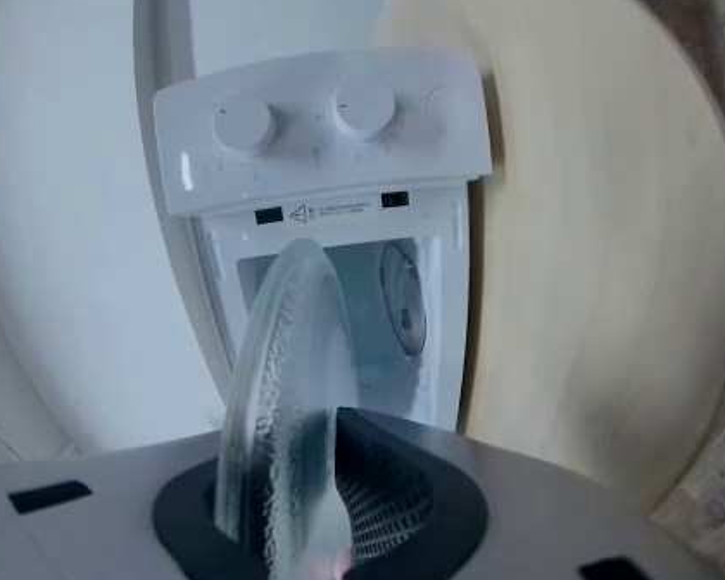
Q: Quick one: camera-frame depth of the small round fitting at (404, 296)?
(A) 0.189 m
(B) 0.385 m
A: (B) 0.385 m
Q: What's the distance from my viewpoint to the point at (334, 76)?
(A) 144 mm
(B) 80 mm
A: (A) 144 mm
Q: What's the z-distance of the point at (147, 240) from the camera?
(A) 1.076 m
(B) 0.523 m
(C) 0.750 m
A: (C) 0.750 m
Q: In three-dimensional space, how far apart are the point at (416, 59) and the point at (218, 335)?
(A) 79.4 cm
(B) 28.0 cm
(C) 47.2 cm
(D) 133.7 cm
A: (B) 28.0 cm
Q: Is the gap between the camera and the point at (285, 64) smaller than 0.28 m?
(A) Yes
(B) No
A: (A) Yes
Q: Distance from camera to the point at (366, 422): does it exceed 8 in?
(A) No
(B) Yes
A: (A) No
